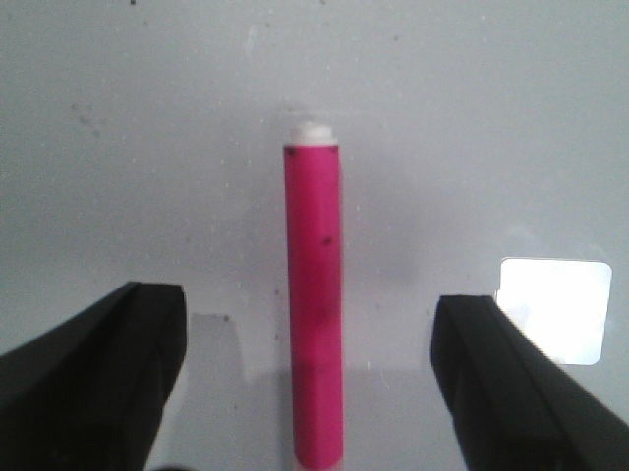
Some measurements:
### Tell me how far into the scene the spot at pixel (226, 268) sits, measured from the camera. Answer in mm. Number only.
154

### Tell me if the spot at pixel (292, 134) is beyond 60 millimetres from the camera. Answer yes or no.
yes

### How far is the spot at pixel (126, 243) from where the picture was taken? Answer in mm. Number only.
156

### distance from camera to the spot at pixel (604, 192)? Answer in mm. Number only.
143

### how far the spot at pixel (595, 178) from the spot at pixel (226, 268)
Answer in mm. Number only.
115

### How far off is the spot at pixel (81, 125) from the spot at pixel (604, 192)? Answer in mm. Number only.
160

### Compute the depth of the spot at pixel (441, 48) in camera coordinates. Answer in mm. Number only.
141

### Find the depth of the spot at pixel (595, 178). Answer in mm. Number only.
143

